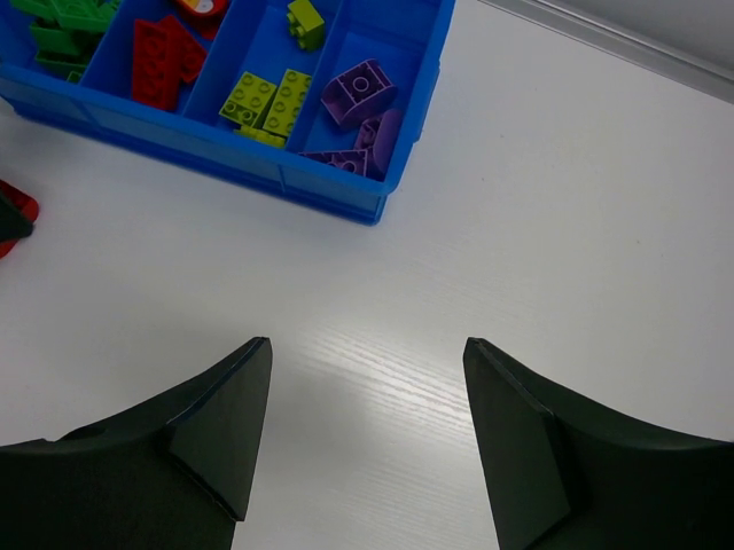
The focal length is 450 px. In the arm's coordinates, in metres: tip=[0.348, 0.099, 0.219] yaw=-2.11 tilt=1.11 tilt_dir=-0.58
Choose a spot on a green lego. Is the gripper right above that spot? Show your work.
Green lego: pixel (306, 25)
Spot straight below the gripper: (347, 376)
Gap right in the image ≈ -0.039 m
Gap up in the image ≈ 0.303 m
Image right, in the arm's axes = (cos(yaw), sin(yaw)) = (cos(-2.11), sin(-2.11)) = (-0.513, -0.858)
Image up, in the arm's axes = (-sin(yaw), cos(yaw)) = (0.858, -0.513)
Move = gap right × image right + gap up × image up = -0.039 × (-0.513, -0.858) + 0.303 × (0.858, -0.513) = (0.280, -0.122) m
Goal = tip + move = (0.348, 0.099) + (0.280, -0.122) = (0.628, -0.023) m
Length of the move = √(0.280² + (-0.122)²) = 0.305 m
Lined up (within 0.02 m)? 0.305 ≥ 0.02, so no
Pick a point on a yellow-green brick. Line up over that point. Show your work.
Yellow-green brick: pixel (246, 108)
Spot straight below the gripper: (347, 376)
Gap right in the image ≈ -0.090 m
Gap up in the image ≈ 0.226 m
Image right, in the arm's axes = (cos(yaw), sin(yaw)) = (cos(-2.11), sin(-2.11)) = (-0.513, -0.858)
Image up, in the arm's axes = (-sin(yaw), cos(yaw)) = (0.858, -0.513)
Move = gap right × image right + gap up × image up = -0.090 × (-0.513, -0.858) + 0.226 × (0.858, -0.513) = (0.240, -0.039) m
Goal = tip + move = (0.348, 0.099) + (0.240, -0.039) = (0.588, 0.060) m
Length of the move = √(0.240² + (-0.039)²) = 0.243 m
Already lined up (within 0.02 m)? 0.243 ≥ 0.02, so no
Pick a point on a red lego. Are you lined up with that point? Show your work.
Red lego: pixel (156, 48)
Spot straight below the gripper: (347, 376)
Gap right in the image ≈ -0.161 m
Gap up in the image ≈ 0.264 m
Image right, in the arm's axes = (cos(yaw), sin(yaw)) = (cos(-2.11), sin(-2.11)) = (-0.513, -0.858)
Image up, in the arm's axes = (-sin(yaw), cos(yaw)) = (0.858, -0.513)
Move = gap right × image right + gap up × image up = -0.161 × (-0.513, -0.858) + 0.264 × (0.858, -0.513) = (0.309, 0.003) m
Goal = tip + move = (0.348, 0.099) + (0.309, 0.003) = (0.657, 0.102) m
Length of the move = √(0.309² + 0.003²) = 0.309 m
Lined up (within 0.02 m)? 0.309 ≥ 0.02, so no
